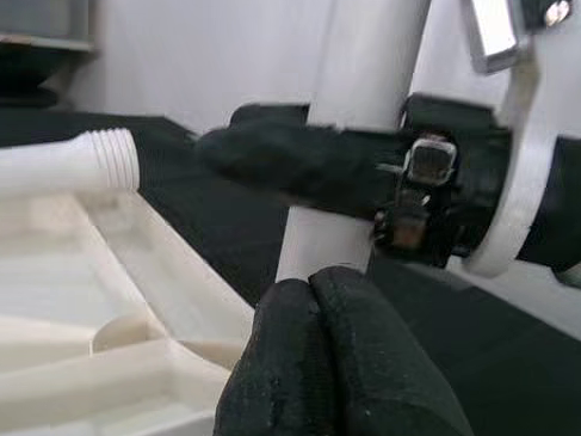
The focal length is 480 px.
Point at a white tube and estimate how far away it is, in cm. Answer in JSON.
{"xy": [97, 161], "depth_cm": 36.2}
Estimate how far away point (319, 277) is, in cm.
9.0
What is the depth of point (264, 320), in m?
0.078
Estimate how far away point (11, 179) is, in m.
0.340
